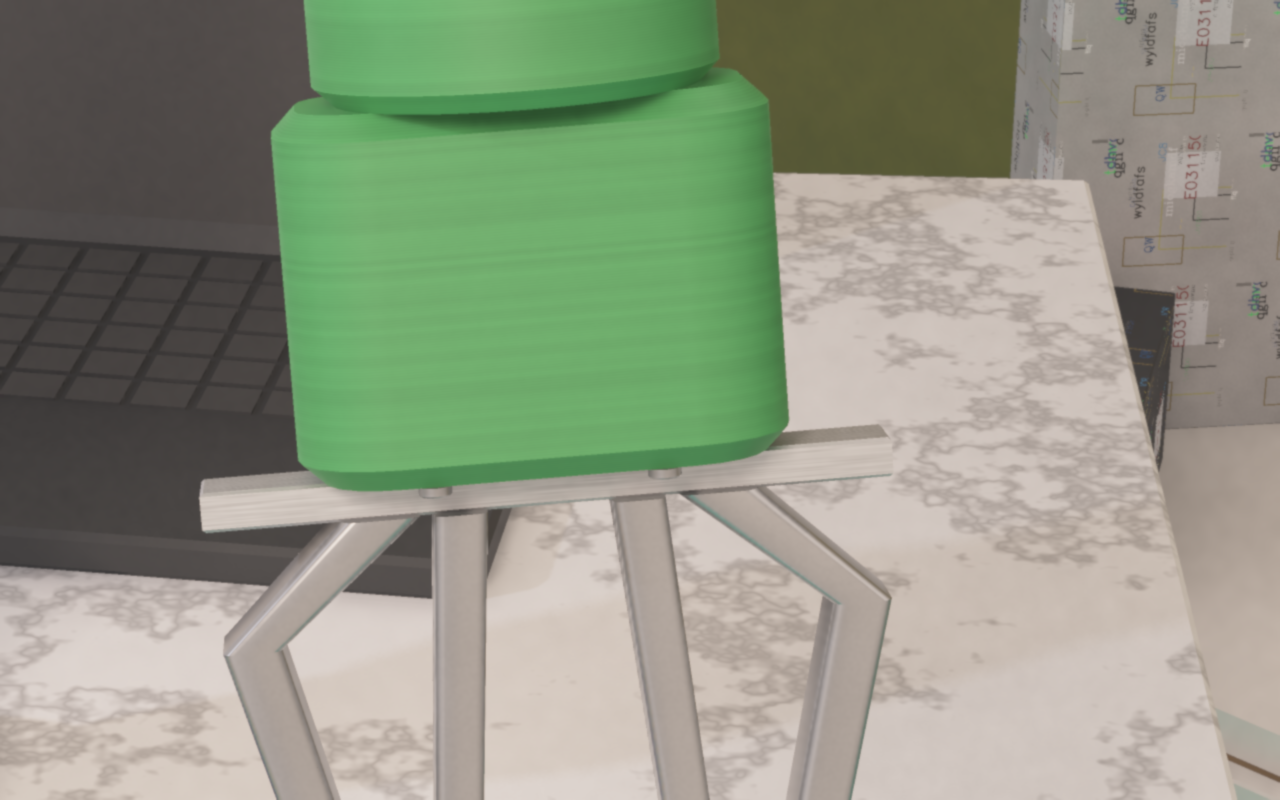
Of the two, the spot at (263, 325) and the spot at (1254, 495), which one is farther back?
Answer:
Between the spot at (1254, 495) and the spot at (263, 325), the one that lies farther from the camera is the spot at (1254, 495).
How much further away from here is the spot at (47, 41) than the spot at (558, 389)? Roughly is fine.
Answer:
With the spot at (558, 389) set to zero depth, the spot at (47, 41) sits at 0.7 meters.
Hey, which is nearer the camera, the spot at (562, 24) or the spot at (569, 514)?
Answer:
Looking at the spot at (562, 24) and the spot at (569, 514), what sits nearer the lens is the spot at (562, 24).
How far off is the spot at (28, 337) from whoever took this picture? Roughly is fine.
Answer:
The spot at (28, 337) lies at roughly 1.3 meters from the camera.
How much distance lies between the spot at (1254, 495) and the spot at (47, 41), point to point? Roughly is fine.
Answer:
The spot at (1254, 495) and the spot at (47, 41) are 0.6 meters apart.
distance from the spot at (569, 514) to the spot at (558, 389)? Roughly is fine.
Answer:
The direct distance between the spot at (569, 514) and the spot at (558, 389) works out to 0.6 meters.
